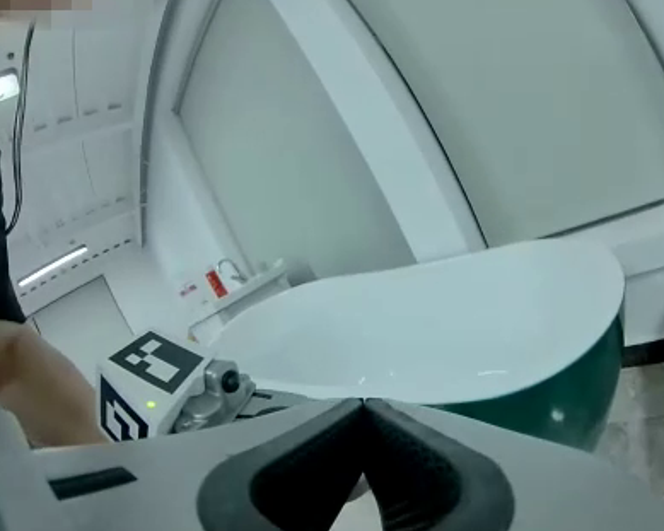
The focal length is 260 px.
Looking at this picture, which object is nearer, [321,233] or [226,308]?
[226,308]

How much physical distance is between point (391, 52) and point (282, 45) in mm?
615

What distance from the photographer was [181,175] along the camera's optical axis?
2.04 metres

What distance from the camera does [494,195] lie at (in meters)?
0.79

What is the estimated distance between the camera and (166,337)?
201 mm

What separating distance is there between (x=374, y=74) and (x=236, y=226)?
163.4 cm

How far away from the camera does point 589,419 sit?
1.059ft

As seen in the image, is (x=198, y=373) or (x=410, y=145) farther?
(x=410, y=145)

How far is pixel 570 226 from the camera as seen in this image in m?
0.64

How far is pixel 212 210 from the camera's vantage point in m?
2.10

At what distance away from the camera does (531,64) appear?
20.85 inches

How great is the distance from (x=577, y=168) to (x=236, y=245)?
2222 millimetres

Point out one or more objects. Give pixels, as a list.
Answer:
- bathtub (448, 325)

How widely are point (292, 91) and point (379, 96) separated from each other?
2.009 ft

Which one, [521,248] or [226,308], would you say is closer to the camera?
[521,248]

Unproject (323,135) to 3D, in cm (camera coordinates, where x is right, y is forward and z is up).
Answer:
(-4.9, 115.1, 60.9)

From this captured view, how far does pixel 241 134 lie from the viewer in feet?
5.10

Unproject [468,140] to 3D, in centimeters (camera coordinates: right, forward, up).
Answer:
(46.2, 77.1, 44.0)
